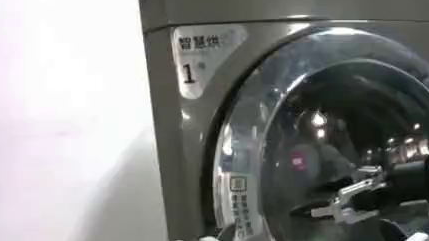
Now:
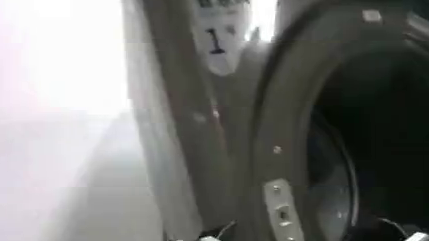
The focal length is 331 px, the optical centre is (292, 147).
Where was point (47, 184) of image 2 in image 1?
[94, 165]
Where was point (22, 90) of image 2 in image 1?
[85, 88]
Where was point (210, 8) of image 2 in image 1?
[189, 49]
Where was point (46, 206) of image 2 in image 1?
[92, 183]
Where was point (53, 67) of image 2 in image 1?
[110, 70]
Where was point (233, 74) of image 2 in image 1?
[199, 98]
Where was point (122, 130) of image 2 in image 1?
hidden
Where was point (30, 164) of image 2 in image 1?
[84, 148]
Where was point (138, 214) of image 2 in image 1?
[163, 199]
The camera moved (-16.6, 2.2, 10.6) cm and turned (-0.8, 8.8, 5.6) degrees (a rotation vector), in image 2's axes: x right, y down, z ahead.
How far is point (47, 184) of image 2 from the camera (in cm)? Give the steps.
Same point in image 1: (94, 165)
Lens distortion: small
Without the rotation = (94, 165) rotated by (0.8, -8.8, -5.6) degrees = (21, 186)
Disparity in x = 21 - 47 = -26 px
Pixels from centre = 21 - 292 = -271 px
Depth = (focal length * move right - pixels from centre * move ahead) / disparity = (331 * (-16.6) - (-271) * 10.6) / (-26) = (-5494.6 - (-2872.6)) / (-26) = -2622 / (-26) = 100.8 cm
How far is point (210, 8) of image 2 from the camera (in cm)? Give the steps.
Same point in image 1: (189, 49)
Lens distortion: small
Without the rotation = (189, 49) rotated by (0.8, -8.8, -5.6) degrees = (119, 51)
Disparity in x = 119 - 210 = -91 px
Pixels from centre = 119 - 292 = -173 px
Depth = (focal length * move right - pixels from centre * move ahead) / disparity = (331 * (-16.6) - (-173) * 10.6) / (-91) = (-5494.6 - (-1833.8)) / (-91) = -3660.8 / (-91) = 40.2 cm
